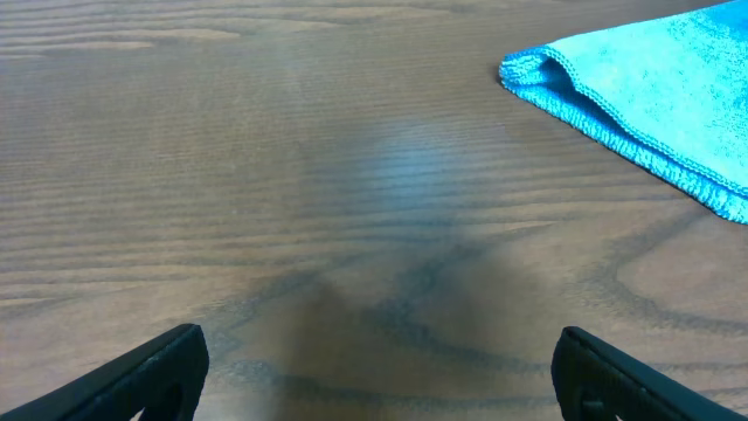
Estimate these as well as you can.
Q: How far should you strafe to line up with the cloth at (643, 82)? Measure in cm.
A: 17.1 cm right
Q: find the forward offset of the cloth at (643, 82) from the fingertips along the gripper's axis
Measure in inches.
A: 7.2 in
